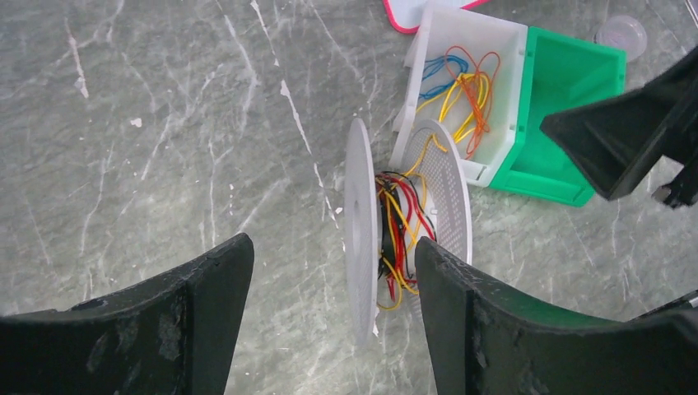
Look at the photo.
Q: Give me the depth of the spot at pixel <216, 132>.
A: It's about 425 millimeters away.
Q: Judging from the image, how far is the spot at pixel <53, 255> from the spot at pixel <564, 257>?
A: That's roughly 602 millimeters.
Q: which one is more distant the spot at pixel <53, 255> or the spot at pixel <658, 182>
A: My answer is the spot at pixel <658, 182>.
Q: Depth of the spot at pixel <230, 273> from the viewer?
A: It's roughly 120 millimeters from the lens.
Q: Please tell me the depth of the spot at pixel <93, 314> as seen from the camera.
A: It's 66 millimeters away.
